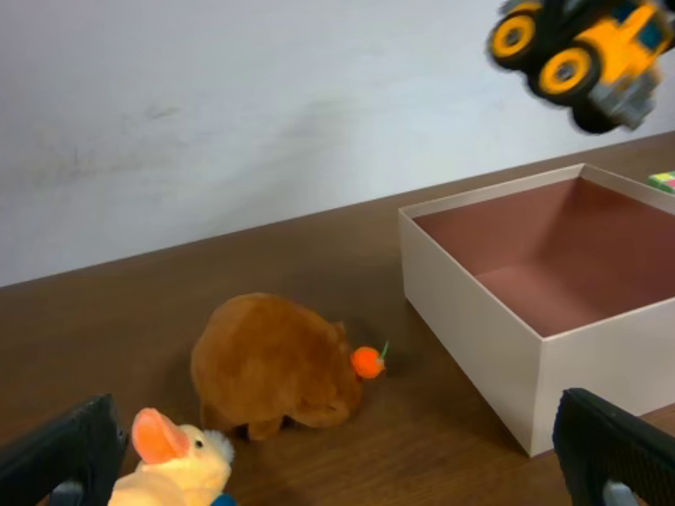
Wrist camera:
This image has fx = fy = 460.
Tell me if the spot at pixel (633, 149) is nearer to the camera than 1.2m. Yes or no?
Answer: Yes.
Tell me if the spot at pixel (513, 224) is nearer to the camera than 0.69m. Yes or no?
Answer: Yes.
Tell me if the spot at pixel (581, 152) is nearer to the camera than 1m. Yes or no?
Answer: Yes.
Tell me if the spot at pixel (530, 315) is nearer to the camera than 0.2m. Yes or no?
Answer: No.
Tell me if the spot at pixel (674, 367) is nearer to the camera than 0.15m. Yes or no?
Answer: No.
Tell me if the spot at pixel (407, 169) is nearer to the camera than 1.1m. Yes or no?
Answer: Yes.
